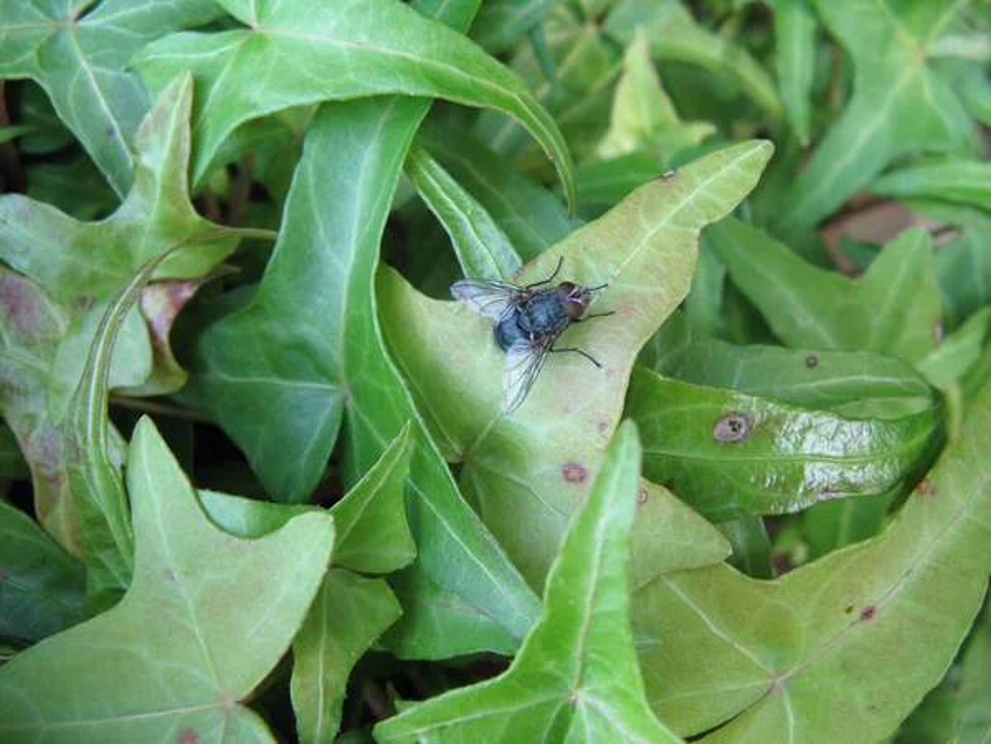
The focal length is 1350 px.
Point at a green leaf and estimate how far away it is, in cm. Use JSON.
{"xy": [344, 356], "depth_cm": 10.7}
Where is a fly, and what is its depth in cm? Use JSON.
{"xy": [527, 324], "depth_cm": 10.4}
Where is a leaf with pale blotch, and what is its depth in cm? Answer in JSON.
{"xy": [567, 387], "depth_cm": 10.0}
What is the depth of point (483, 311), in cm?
10.4
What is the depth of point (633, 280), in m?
0.099
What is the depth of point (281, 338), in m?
0.109
